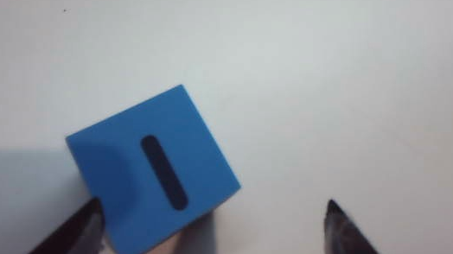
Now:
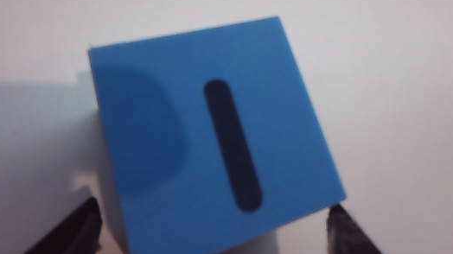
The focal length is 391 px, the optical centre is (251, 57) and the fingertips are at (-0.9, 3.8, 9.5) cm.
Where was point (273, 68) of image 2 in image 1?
[183, 119]
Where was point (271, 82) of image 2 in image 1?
[183, 128]
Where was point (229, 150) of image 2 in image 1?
[163, 177]
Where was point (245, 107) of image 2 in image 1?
[168, 148]
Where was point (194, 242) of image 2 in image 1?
[150, 234]
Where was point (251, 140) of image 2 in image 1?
[175, 168]
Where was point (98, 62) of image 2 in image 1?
[73, 144]
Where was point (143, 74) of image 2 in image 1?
[102, 144]
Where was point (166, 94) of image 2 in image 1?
[117, 153]
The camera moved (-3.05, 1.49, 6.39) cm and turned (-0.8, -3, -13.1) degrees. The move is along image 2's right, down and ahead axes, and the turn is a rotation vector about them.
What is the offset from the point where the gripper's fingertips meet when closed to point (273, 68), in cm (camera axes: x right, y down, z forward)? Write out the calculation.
Same point in image 1: (183, 119)
Lens distortion: small
Without the rotation = (183, 119) rotated by (0.8, 3, 13.1) degrees = (192, 98)
Shift in x = 192 − 273 = -81 px
Pixels from centre = 192 − 251 = -59 px
Depth = (focal length × move right − pixels from centre × move ahead) / shift = (391 × (-3.05) − (-59) × 6.39) / (-81) = (-1192.55 − (-377.01)) / (-81) = -815.54 / (-81) = 10.1 cm
Right of the camera = (x − centre x) × depth / focal length = (273 − 251) × 10.1 / 391 = 0.6 cm
Down from the camera = (y − centre y) × depth / focal length = (68 − 57) × 10.1 / 391 = 0.3 cm
Offset = (right, down, depth) − fingertips = (0.6, 0.3, 10.1) − (-0.9, 3.8, 9.5) = (1.5, -3.5, 0.6) cm
Between the fingers? no
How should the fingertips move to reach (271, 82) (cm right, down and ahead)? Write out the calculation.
Same point in image 1: (183, 128)
Lens distortion: small
Without the rotation = (183, 128) rotated by (0.8, 3, 13.1) degrees = (190, 107)
Shift in x = 190 − 271 = -81 px
Pixels from centre = 190 − 251 = -61 px
Depth = (focal length × move right − pixels from centre × move ahead) / shift = (391 × (-3.05) − (-61) × 6.39) / (-81) = (-1192.55 − (-389.79)) / (-81) = -802.76 / (-81) = 9.9 cm
Right of the camera = (x − centre x) × depth / focal length = (271 − 251) × 9.9 / 391 = 0.5 cm
Down from the camera = (y − centre y) × depth / focal length = (82 − 57) × 9.9 / 391 = 0.6 cm
Offset = (right, down, depth) − fingertips = (0.5, 0.6, 9.9) − (-0.9, 3.8, 9.5) = (1.4, -3.2, 0.4) cm
Between the fingers? no
